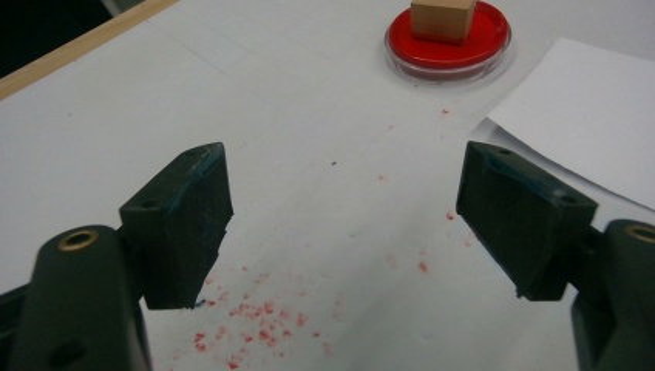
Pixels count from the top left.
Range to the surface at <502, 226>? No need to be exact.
It's 9 centimetres away.

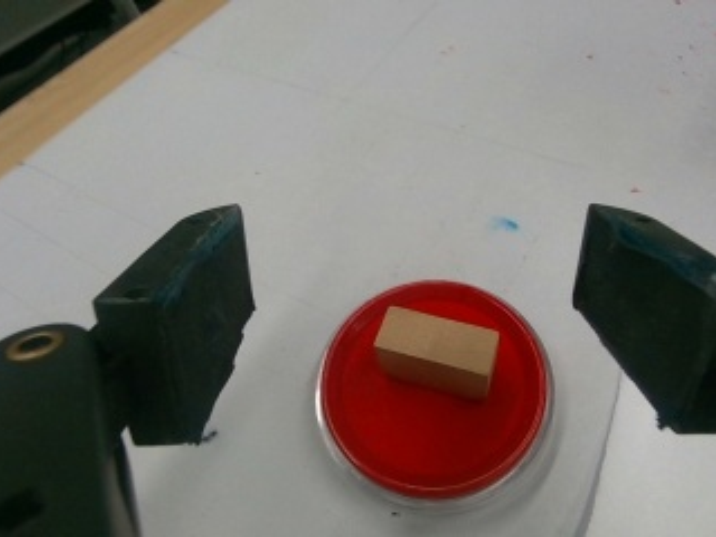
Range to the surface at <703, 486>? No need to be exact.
It's 14 centimetres away.

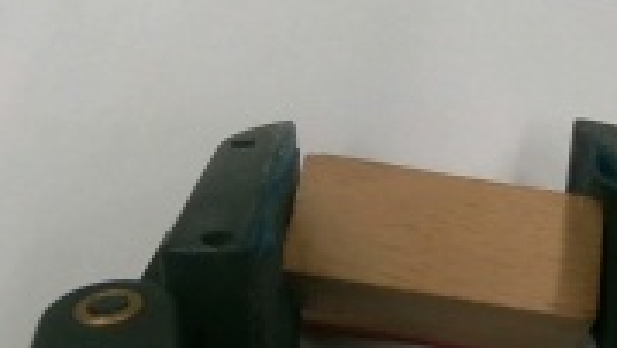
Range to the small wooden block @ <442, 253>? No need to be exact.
It's 8 centimetres away.

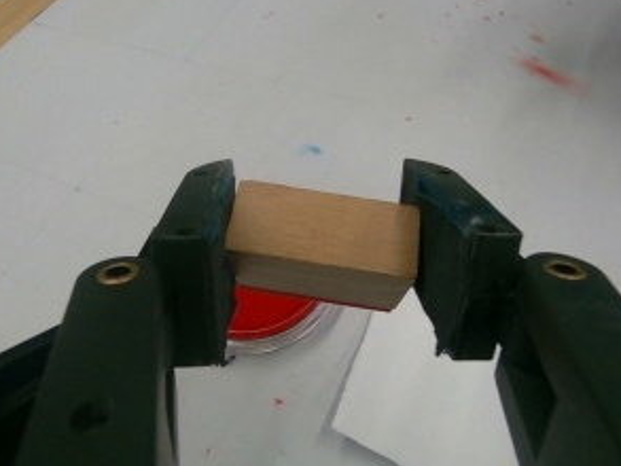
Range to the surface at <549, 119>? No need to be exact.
It's 26 centimetres away.

